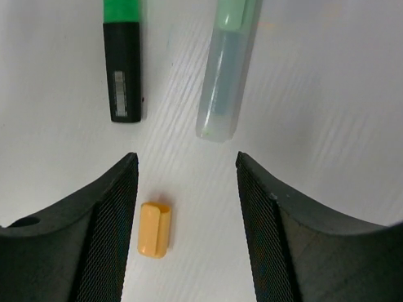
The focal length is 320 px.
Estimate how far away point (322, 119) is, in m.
0.201
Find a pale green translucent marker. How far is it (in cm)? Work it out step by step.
Location: (228, 49)
Edges: (210, 45), (250, 52)
Apparent span = √((250 − 210)² + (52 − 45)²) = 41 px
True span ≈ 2.7 cm
Distance from the camera = focal length × true span / apparent span = 320 × 2.7 / 41 = 21.1 cm
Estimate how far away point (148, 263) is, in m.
0.258
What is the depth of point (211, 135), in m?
0.222
